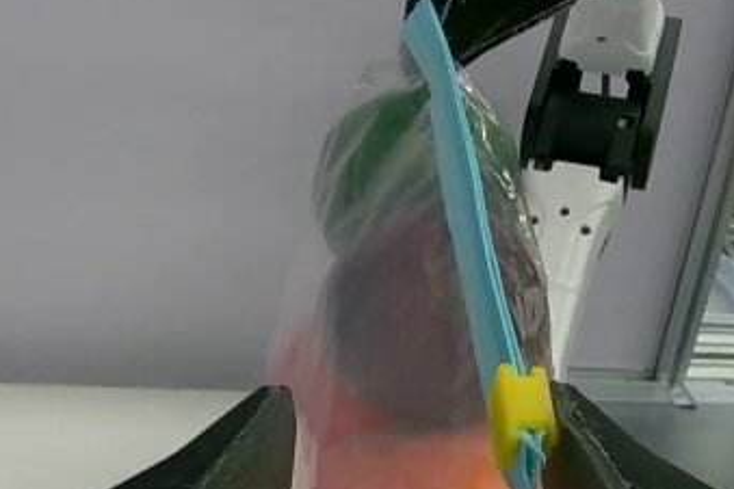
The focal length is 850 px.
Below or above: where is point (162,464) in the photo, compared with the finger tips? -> In the photo, point (162,464) is below the finger tips.
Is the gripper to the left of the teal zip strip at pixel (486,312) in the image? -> Yes
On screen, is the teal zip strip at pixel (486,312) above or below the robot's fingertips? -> In the shot, the teal zip strip at pixel (486,312) is above the robot's fingertips.
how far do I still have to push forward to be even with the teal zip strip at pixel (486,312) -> The teal zip strip at pixel (486,312) is 1.2 cm ahead.
